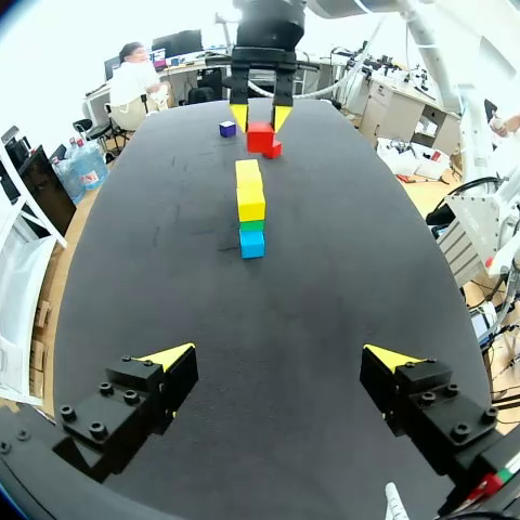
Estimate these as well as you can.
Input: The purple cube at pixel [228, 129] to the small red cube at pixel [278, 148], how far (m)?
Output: 0.154 meters or so.
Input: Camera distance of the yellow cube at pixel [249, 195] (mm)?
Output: 258 millimeters.
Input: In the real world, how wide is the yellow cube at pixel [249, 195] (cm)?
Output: It's about 3.1 centimeters across.
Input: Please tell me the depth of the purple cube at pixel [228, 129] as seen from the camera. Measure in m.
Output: About 0.478 meters.
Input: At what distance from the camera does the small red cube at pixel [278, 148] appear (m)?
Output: Roughly 0.444 meters.
